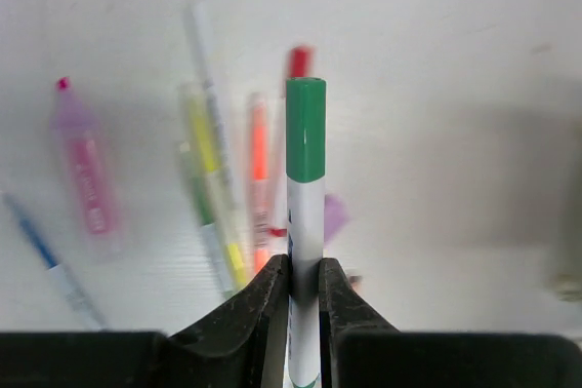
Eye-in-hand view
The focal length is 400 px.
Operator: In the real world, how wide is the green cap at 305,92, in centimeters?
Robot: 1.1 centimeters
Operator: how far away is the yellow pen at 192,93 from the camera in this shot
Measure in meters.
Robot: 0.239 meters
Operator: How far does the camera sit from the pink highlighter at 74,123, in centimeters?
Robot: 21.4 centimeters
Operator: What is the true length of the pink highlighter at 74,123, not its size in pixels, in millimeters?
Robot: 99 millimeters
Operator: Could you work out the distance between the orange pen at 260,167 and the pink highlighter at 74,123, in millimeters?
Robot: 107 millimeters
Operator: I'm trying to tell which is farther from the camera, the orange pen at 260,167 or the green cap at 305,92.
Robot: the orange pen
